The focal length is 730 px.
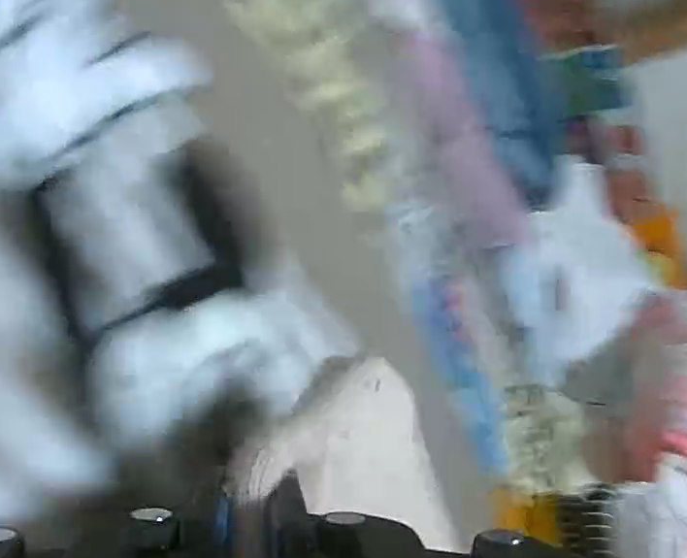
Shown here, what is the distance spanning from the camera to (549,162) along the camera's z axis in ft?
3.971

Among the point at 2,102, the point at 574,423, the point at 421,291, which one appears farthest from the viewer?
the point at 574,423

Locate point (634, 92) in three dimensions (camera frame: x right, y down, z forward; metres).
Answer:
(0.691, -0.438, 1.577)

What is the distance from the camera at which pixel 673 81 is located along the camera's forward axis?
155.7 centimetres

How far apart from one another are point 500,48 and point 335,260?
82.1 cm

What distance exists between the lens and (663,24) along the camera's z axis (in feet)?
4.958

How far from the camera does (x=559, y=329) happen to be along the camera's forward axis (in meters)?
1.253

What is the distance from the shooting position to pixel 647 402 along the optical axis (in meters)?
1.020

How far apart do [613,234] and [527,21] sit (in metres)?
0.555

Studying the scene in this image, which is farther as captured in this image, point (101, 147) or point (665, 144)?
point (665, 144)

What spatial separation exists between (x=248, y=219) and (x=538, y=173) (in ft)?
3.311

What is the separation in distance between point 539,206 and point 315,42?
2.627 feet

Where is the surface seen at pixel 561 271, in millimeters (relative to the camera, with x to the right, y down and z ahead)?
(398, -17, 1284)

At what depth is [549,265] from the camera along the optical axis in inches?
50.06

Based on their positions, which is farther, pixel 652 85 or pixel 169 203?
pixel 652 85

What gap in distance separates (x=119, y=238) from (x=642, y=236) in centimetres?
181.1

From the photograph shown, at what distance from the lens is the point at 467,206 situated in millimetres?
1084

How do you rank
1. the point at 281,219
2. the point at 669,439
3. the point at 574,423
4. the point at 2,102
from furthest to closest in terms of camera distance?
the point at 574,423 → the point at 669,439 → the point at 281,219 → the point at 2,102

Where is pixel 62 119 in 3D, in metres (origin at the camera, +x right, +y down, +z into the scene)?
(-0.071, -0.042, 0.173)

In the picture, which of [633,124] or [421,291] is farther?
[633,124]

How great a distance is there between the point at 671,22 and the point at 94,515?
1729 mm

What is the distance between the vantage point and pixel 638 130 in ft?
5.266

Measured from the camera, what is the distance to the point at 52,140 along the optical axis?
0.165m
